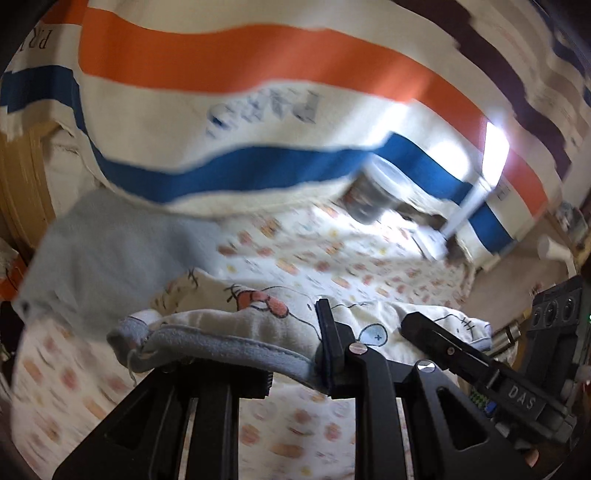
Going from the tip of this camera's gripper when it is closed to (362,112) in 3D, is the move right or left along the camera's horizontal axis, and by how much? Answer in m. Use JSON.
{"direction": "right", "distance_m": 0.081}

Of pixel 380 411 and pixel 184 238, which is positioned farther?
pixel 184 238

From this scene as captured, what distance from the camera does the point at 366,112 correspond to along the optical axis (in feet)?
0.752

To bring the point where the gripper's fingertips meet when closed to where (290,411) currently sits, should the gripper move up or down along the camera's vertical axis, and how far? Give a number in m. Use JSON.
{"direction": "down", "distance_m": 0.204}

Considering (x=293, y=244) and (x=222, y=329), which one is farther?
(x=293, y=244)

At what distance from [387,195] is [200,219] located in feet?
0.988

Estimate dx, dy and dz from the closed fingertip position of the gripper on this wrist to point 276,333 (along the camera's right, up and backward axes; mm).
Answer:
(-6, 5, 56)

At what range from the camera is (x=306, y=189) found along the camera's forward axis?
1.037 ft

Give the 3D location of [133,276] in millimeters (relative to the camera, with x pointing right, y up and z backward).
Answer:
(-174, -33, -198)

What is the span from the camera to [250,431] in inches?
8.73

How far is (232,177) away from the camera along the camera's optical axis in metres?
0.249

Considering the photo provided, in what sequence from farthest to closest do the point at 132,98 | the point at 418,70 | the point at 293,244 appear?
the point at 293,244 > the point at 418,70 > the point at 132,98

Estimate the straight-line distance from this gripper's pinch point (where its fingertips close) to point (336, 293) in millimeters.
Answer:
359

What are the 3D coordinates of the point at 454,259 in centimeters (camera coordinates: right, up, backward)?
(45.1, -3.7, -52.5)

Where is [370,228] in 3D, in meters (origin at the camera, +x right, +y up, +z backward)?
(0.146, 0.033, -0.423)

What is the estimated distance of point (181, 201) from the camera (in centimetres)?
25.0

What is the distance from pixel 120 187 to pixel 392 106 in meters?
0.359

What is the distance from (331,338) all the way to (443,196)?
470 millimetres

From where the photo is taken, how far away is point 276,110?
0.202m

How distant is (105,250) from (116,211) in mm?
68

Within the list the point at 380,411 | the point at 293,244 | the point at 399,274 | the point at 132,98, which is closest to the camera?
the point at 380,411

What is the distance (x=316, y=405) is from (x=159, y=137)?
39.9 cm

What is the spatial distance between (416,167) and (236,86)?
0.364 meters

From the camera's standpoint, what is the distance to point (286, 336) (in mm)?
75

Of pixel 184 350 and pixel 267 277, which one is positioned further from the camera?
pixel 267 277

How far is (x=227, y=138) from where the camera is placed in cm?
20.1

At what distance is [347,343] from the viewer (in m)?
0.080
